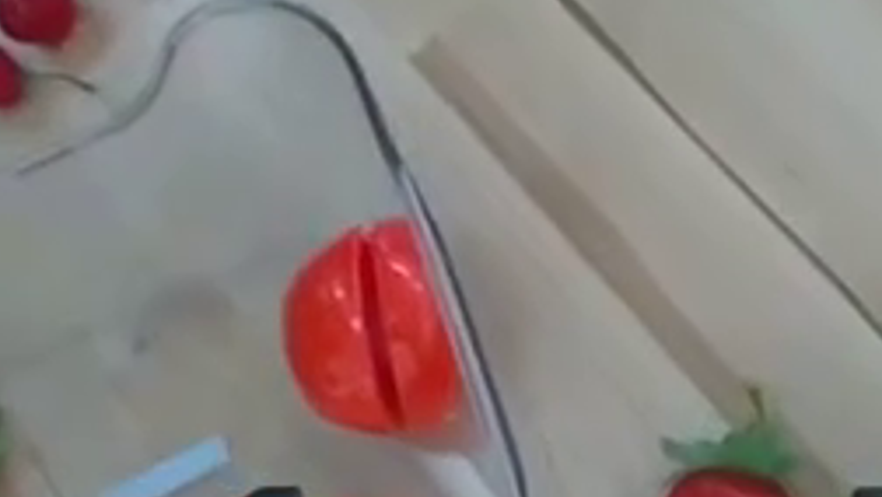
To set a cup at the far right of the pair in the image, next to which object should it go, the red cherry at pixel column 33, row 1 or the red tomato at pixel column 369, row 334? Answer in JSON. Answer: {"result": "the red tomato"}
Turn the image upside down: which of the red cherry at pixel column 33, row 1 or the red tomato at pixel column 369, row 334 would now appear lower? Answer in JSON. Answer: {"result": "the red cherry"}
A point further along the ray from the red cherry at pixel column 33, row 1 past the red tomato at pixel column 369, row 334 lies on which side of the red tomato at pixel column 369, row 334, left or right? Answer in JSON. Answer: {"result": "right"}
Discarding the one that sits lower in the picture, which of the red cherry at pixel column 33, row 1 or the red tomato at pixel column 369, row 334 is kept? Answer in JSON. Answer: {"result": "the red cherry"}
